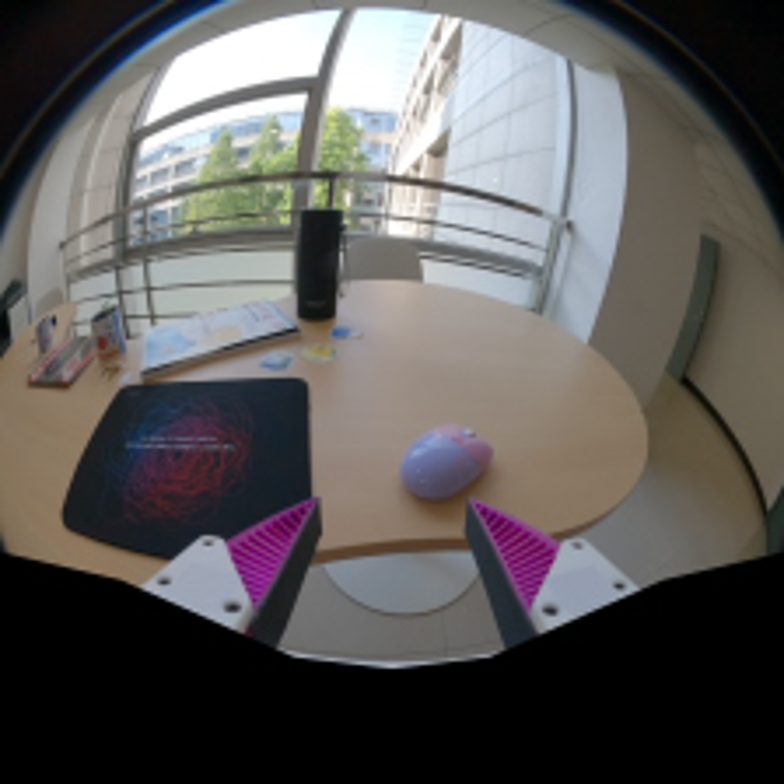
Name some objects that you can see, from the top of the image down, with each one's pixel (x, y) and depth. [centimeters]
- black cylindrical speaker: [320, 232]; 46.7 cm
- white chair: [365, 257]; 116.9 cm
- book: [225, 330]; 46.2 cm
- yellow sticker: [320, 351]; 45.4 cm
- blue sticker: [274, 358]; 42.3 cm
- purple computer mouse: [446, 460]; 25.4 cm
- black mouse pad: [162, 467]; 23.0 cm

